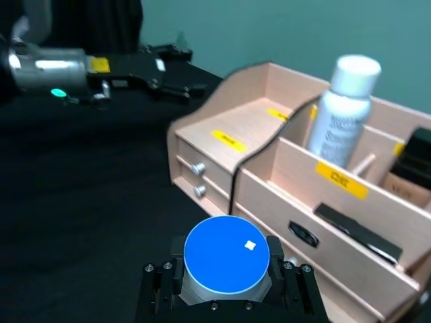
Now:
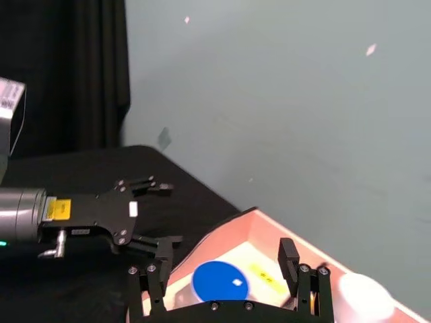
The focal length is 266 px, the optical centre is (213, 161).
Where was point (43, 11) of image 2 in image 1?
out of view
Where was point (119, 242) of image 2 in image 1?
[152, 86]
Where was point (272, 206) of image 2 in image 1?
hidden
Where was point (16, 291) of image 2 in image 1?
[79, 151]
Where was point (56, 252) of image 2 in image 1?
[104, 96]
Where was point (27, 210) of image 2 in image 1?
[74, 62]
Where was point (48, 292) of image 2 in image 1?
[103, 151]
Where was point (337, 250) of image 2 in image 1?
hidden
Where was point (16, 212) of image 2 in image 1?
[68, 65]
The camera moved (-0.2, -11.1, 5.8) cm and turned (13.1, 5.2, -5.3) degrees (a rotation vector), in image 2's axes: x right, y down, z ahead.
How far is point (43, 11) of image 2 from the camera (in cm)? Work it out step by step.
Same point in image 1: out of view, so can't triangulate
Estimated depth ≈ 70.7 cm
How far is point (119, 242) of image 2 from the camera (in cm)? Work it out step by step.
Same point in image 1: (152, 86)
Lens distortion: small
Without the rotation = (152, 86) rotated by (-13.1, -5.2, 5.3) degrees = (133, 141)
Parallax in y = 141 - 242 = -101 px
Pixels from centre = 141 - 161 = -20 px
Depth = (focal length · move down - pixels from centre · move ahead) / parallax = (266 · (-11.1) - (-20) · 5.8) / (-101) = (-2952.6 - (-116)) / (-101) = -2836.6 / (-101) = 28.1 cm
